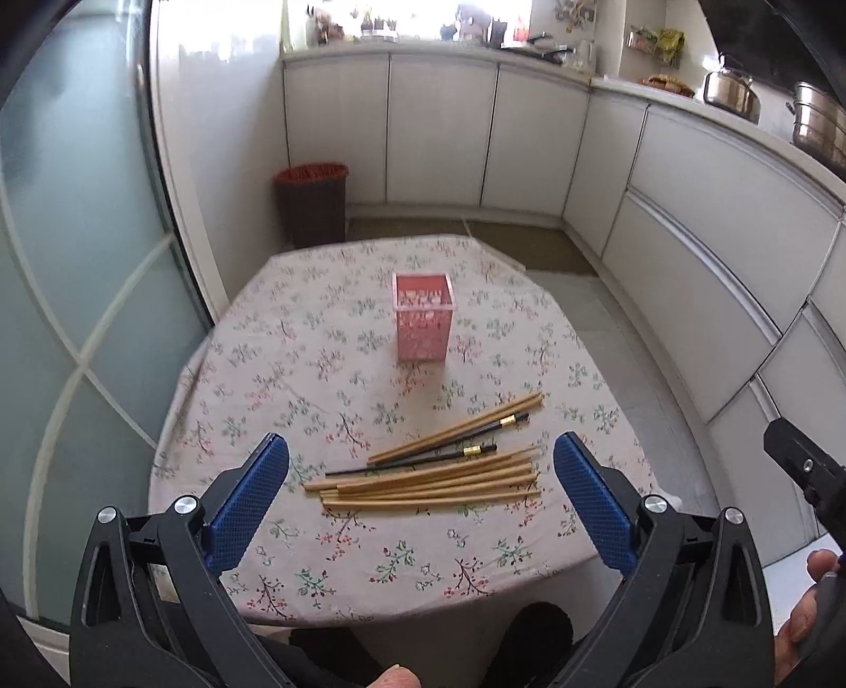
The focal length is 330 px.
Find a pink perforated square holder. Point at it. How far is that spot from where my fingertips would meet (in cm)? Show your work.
Where the fingertips would meet: at (422, 431), depth: about 13.1 cm
Pink perforated square holder: at (424, 323), depth: about 40.5 cm
Forward = object depth - fingertip depth = 40.5 - 13.1 = 27.4 cm
Right of the fingertips: about 0.1 cm
Down from the fingertips: about -6.4 cm
Distance = sqrt(forward^2 + right^2 + down^2) = sqrt(27.4^2 + 0.1^2 + (-6.4)^2) = 28.1 cm
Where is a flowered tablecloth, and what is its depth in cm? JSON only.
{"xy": [296, 370], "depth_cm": 43.2}
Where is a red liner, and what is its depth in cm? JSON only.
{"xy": [313, 172], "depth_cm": 107.5}
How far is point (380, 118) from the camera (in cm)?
100.5
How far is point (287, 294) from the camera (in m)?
0.551
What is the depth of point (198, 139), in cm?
47.7
